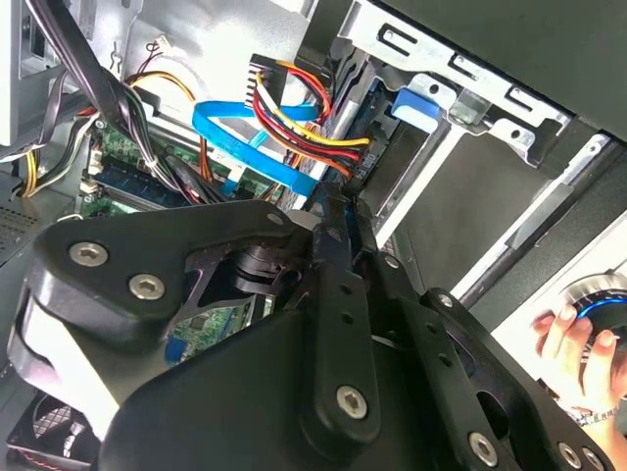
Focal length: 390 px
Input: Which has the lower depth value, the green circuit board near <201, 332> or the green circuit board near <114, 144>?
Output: The green circuit board near <114, 144>
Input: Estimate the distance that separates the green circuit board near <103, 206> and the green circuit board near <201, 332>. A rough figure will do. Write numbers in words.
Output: One hundred sixty-eight millimetres
